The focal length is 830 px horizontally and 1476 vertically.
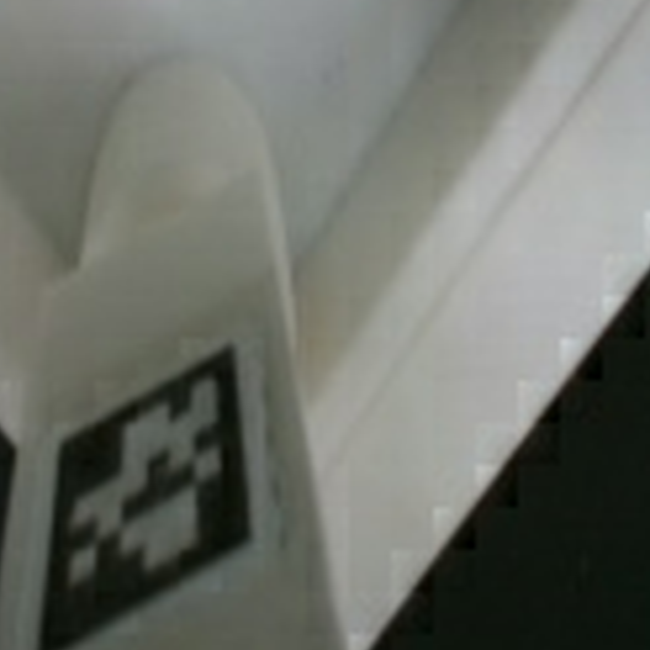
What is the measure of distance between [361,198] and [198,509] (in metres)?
0.070

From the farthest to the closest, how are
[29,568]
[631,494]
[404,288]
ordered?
[631,494] → [404,288] → [29,568]

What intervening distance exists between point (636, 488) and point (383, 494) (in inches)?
2.72

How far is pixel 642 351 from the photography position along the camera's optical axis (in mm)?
169

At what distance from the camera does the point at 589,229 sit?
127 mm

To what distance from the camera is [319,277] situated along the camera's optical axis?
14.4 centimetres

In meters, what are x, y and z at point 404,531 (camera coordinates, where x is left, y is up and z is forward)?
(-0.013, -0.019, 0.139)

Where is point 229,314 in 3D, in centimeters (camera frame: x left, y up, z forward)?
(1.1, 0.1, 9.8)

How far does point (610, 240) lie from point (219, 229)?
2.39 inches

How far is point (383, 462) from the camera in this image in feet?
0.441

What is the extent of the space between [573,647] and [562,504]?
0.022 meters

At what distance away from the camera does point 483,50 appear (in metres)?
0.132

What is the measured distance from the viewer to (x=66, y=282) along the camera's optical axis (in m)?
0.096

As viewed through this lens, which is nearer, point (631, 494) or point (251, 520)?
point (251, 520)

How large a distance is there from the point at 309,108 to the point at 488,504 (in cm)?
6.3

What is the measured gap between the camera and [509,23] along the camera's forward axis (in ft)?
0.422

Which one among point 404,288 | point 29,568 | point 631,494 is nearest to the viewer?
point 29,568

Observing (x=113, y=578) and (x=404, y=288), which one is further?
(x=404, y=288)

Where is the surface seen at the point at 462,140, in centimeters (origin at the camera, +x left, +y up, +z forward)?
(-2.1, 1.6, 12.7)

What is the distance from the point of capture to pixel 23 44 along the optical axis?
5.32 inches

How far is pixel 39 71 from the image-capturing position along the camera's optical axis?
13.7 cm

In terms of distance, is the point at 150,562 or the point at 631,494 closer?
the point at 150,562
